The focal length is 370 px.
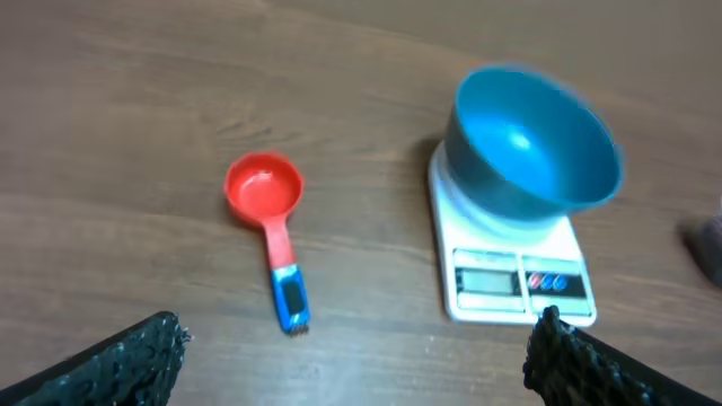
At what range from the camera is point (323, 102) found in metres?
0.427

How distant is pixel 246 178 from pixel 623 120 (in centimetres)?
59.7

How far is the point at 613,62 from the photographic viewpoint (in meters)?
0.602

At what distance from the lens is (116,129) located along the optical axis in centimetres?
33.6

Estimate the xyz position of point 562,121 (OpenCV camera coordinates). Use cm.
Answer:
(21.1, -8.8, 38.6)

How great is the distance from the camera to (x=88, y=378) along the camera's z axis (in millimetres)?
65

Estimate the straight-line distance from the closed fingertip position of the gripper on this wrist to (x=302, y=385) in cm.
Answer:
19.7

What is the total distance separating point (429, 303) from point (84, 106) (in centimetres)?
36.7

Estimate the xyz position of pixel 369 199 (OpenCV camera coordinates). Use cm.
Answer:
(0.7, -0.5, 36.8)

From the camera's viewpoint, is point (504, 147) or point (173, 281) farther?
point (504, 147)

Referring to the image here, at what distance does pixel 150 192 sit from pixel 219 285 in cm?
10.5

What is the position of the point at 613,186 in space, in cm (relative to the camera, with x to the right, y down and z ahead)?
(21.9, -1.5, 31.7)

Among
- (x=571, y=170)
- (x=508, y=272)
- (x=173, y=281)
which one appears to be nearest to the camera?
(x=173, y=281)

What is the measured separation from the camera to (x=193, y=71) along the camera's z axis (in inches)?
15.75

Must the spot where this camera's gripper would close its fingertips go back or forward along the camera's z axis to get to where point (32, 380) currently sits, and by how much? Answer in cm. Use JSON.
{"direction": "back", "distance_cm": 3.5}

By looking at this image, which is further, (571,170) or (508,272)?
(571,170)

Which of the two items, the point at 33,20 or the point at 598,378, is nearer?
the point at 598,378

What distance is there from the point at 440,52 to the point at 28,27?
1.632 feet

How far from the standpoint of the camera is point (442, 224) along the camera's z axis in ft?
1.138

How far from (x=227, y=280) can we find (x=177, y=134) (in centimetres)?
15.8

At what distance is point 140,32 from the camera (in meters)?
0.413

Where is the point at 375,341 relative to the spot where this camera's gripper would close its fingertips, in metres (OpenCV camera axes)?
(0.011, 0.076, 0.197)

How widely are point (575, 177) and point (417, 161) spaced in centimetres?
16.2

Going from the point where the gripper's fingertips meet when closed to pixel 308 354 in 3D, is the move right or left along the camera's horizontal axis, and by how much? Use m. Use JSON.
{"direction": "left", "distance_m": 0.040}

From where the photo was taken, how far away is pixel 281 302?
27.8cm

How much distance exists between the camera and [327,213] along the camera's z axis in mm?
346

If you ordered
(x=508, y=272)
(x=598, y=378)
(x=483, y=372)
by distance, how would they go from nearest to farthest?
(x=598, y=378) → (x=483, y=372) → (x=508, y=272)
